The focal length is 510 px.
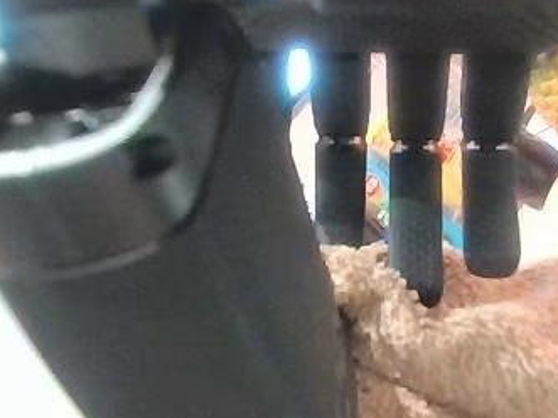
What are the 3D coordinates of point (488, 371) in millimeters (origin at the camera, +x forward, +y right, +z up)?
(86, 37, -29)

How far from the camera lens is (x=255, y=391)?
0.069 m

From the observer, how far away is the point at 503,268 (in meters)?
0.109

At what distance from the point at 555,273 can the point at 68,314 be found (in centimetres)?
9.1

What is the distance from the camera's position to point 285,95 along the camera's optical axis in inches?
2.59

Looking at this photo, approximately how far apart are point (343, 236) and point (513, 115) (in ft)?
0.181

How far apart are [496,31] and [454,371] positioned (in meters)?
0.059

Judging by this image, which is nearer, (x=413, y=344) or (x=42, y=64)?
(x=42, y=64)

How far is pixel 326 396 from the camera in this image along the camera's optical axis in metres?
0.078

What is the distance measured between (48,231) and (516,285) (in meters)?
0.089

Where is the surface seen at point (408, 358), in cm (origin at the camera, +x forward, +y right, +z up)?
(9.3, 2.4, -2.8)

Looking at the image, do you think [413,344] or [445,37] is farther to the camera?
[413,344]

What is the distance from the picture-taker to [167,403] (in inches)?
2.68

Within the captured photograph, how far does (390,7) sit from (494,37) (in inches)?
0.78

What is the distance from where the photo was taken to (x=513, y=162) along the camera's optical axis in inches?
4.25

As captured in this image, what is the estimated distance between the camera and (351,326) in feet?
0.332

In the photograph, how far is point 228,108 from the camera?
5.4cm

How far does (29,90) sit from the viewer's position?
57mm

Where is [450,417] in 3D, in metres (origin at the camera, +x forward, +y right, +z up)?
(0.090, 0.031, -0.038)

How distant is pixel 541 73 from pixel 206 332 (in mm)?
378
